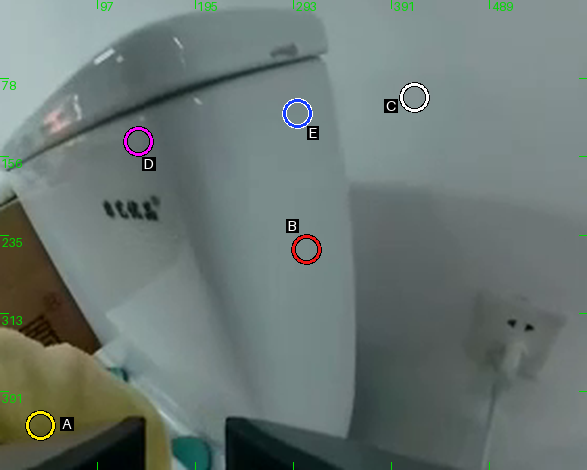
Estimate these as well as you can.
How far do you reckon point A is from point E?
0.173 metres.

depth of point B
0.170 metres.

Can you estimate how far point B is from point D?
0.099 metres.

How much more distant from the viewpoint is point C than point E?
0.112 metres.

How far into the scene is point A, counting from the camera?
0.079 metres.

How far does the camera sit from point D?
0.110 metres.

